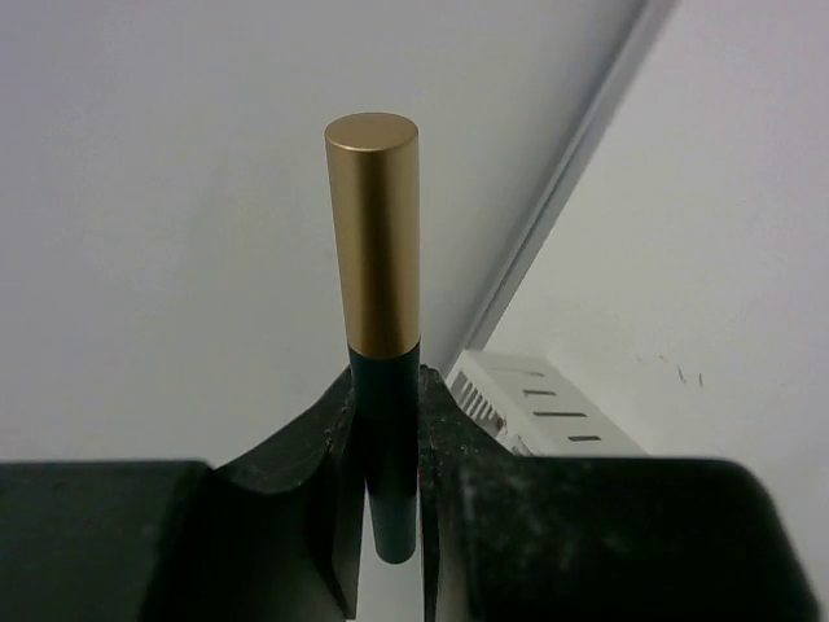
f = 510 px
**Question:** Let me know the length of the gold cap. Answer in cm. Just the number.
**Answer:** 4.4

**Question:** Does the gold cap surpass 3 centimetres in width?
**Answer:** no

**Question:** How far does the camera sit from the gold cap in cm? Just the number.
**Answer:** 7.3

